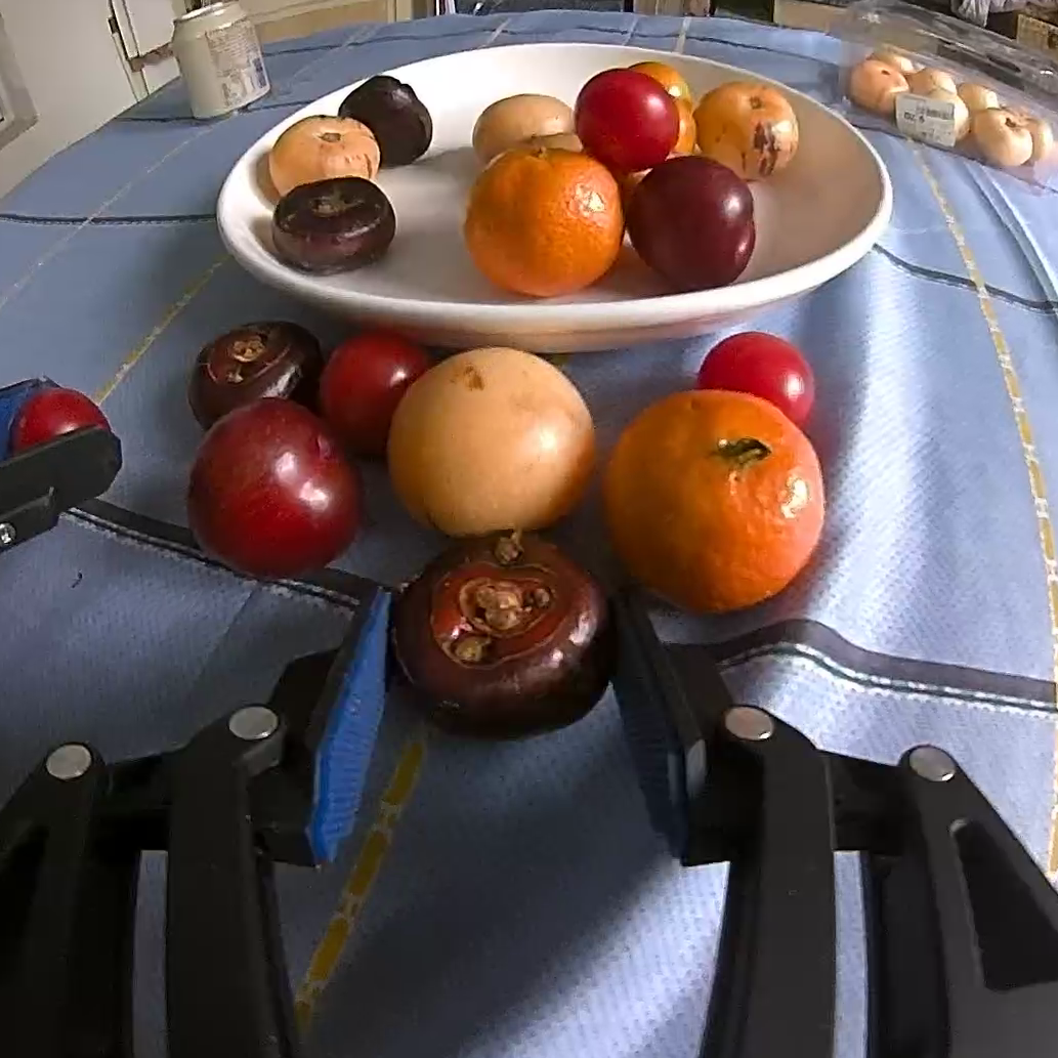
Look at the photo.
1. What gripper opening do I need for the dark brown fruit at [499, 632]? Report lengths in centimetres. Tell me briefly.
Somewhere near 3.9 centimeters.
2. Can you tell how far the can is from the camera? Report lengths in centimetres. Tell me briefly.
Approximately 35.4 centimeters.
